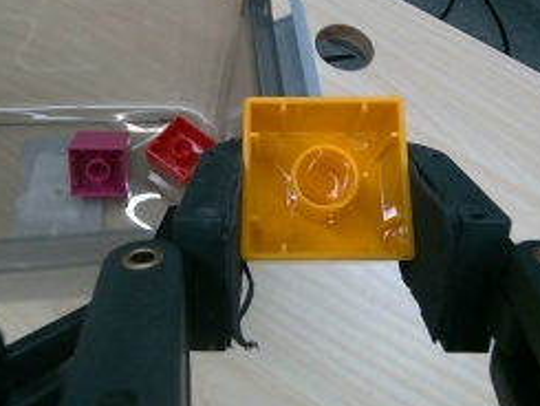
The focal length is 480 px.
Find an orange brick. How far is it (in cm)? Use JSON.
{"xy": [327, 179], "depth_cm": 9.5}
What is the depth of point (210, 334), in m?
0.076
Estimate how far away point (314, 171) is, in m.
0.095
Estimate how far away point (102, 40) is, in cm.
28.4
